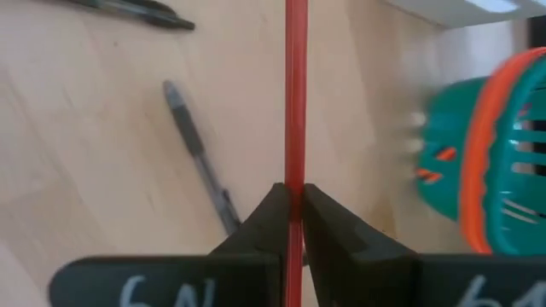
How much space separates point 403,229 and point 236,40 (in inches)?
9.94

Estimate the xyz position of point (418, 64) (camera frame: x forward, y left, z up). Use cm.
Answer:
(26.9, -14.2, 8.5)

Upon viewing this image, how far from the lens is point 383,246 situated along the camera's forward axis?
61 mm

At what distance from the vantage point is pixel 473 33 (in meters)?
0.289

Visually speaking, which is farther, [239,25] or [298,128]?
[239,25]

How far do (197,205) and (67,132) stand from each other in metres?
0.098

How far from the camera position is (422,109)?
11.03 inches

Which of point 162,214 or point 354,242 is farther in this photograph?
point 162,214

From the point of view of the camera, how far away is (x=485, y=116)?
0.641ft

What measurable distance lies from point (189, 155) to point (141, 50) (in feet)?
0.254

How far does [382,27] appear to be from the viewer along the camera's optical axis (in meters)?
0.247

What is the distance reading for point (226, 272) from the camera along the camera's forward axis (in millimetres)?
34

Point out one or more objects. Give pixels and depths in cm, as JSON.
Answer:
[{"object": "red pencil", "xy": [296, 95], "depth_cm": 9.2}]

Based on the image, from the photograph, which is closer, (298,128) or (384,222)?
(298,128)

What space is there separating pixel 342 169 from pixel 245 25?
14.7cm

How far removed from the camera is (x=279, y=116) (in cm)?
22.5

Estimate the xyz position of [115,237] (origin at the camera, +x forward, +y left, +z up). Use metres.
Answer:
(0.195, 0.111, -0.061)

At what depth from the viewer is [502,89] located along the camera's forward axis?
19.1 cm
